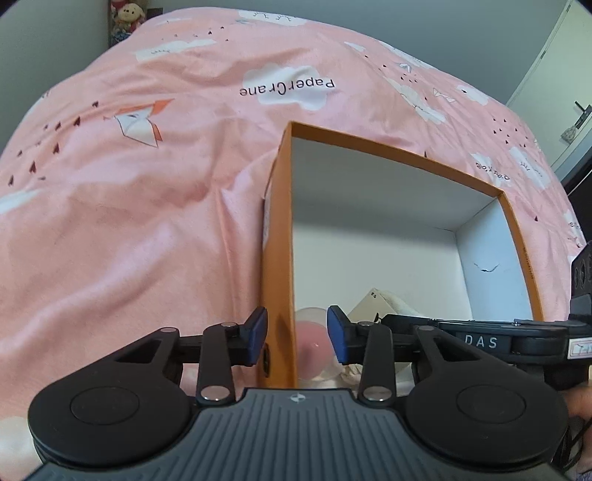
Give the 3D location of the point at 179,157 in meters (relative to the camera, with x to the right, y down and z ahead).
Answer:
(-0.131, -0.101, 0.276)

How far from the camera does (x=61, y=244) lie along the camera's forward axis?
6.03 inches

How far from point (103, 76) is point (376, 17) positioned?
1.847m

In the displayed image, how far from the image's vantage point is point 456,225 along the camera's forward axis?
367 mm

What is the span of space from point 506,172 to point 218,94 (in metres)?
0.758

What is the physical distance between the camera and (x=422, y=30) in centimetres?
137.9

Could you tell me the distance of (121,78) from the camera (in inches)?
13.51

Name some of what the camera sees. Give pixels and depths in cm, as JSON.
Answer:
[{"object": "pink bedspread", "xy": [130, 222], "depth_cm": 21.1}]

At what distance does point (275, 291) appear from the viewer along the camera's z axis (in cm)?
17.9

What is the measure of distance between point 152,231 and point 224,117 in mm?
204

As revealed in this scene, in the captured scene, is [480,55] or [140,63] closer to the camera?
[140,63]

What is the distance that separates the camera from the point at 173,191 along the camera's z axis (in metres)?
0.251

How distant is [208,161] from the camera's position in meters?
0.292

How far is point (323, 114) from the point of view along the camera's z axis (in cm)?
44.6

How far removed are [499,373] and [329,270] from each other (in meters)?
0.242

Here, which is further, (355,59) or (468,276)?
(355,59)

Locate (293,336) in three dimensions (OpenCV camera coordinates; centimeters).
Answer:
(-0.2, 4.5, 13.4)

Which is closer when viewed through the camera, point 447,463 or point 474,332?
point 447,463
